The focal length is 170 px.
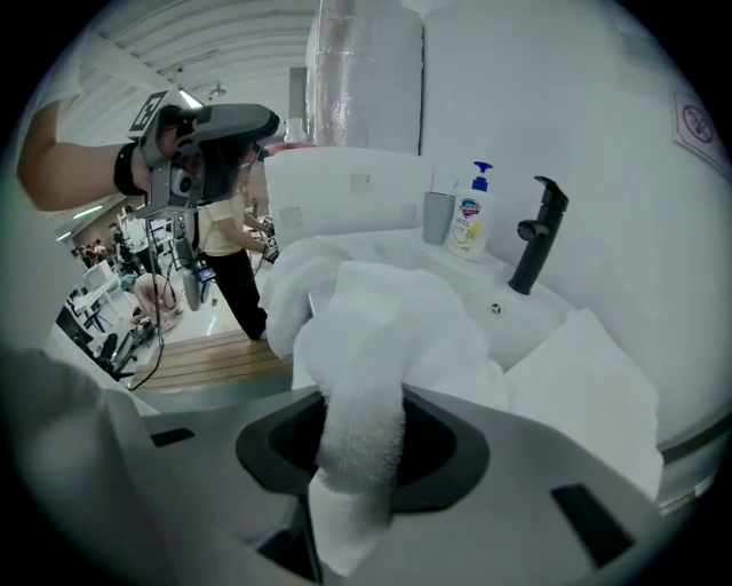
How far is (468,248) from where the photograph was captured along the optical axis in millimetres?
330

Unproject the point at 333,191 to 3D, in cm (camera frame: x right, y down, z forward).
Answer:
(-9.0, -29.5, 42.7)

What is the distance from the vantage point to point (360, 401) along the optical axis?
87 millimetres

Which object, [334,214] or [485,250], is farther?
[334,214]

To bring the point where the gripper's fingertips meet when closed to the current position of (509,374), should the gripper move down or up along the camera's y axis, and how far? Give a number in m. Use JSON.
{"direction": "down", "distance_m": 0.060}

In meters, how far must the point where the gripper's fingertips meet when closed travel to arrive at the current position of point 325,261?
0.185

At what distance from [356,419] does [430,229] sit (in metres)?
0.430

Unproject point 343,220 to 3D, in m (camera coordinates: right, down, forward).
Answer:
(-0.066, -0.230, 0.479)

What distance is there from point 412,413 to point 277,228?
0.510 meters

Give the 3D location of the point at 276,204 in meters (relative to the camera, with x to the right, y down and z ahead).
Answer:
(-0.239, -0.250, 0.393)

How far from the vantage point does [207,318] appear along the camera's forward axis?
1.477 metres

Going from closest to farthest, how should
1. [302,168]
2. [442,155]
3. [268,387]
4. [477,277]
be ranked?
[477,277]
[302,168]
[442,155]
[268,387]

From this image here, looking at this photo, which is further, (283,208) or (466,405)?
(283,208)

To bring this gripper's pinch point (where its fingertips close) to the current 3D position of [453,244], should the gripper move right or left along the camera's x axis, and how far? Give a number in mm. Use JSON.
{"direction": "right", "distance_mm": 206}

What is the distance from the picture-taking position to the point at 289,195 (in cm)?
39.3

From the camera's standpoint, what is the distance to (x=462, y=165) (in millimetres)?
376

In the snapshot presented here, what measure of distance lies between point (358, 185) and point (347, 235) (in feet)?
0.512

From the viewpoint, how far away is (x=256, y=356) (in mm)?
1125

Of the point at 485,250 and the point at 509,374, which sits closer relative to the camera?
the point at 509,374

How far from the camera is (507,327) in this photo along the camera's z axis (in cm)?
24.5

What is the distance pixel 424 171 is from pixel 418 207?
125 mm

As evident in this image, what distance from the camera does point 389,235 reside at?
1.494 feet

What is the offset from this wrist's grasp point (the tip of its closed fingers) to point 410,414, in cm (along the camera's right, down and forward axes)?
(3.1, 1.1, -2.4)

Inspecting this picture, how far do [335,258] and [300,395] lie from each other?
0.206 m

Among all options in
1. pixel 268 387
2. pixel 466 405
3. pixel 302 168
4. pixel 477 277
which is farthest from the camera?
pixel 268 387

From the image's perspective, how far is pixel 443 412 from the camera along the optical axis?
0.218 ft

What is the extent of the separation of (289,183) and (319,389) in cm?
48.4
